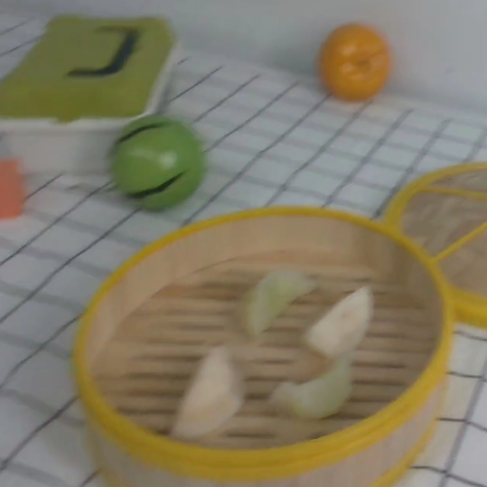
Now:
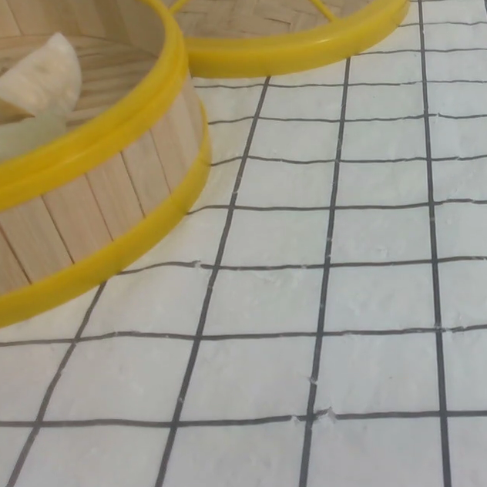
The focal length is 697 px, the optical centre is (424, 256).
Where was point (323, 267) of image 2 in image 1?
out of view
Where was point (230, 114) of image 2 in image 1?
[463, 367]
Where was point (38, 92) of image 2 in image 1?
[338, 336]
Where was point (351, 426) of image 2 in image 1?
out of view
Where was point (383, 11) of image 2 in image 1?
out of view
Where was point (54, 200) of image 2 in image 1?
[335, 465]
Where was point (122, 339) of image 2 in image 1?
out of view
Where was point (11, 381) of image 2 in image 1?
out of view
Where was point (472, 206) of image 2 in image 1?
out of view
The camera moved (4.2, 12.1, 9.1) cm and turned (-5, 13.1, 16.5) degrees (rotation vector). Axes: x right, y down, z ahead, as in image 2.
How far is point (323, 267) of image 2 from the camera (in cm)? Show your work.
Same point in image 1: out of view, so can't triangulate
Estimated depth ≈ 30.8 cm
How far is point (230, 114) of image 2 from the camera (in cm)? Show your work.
Same point in image 1: (463, 367)
Lens distortion: small
Corrected for the turn = (463, 367) rotated by (5, -13.1, -16.5) degrees = (326, 314)
Shift in y = 314 − 114 = 200 px
Pixels from centre = 314 − 256 = 58 px
Depth = (focal length × move down − pixels from centre × move ahead) ÷ shift = (697 × 12.1 − 58 × 9.1) ÷ 200 = (8433.7 − 527.8) ÷ 200 = 7905.9 ÷ 200 = 39.5 cm
